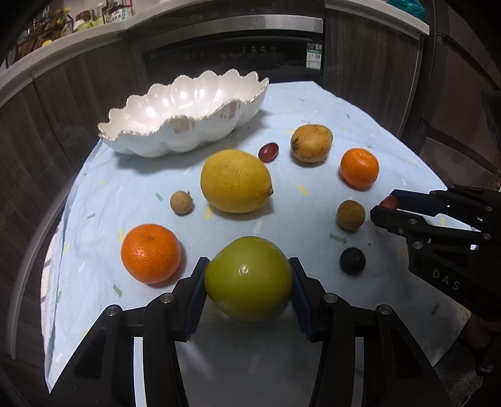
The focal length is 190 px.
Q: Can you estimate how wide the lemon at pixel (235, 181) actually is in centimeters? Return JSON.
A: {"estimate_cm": 5.6}
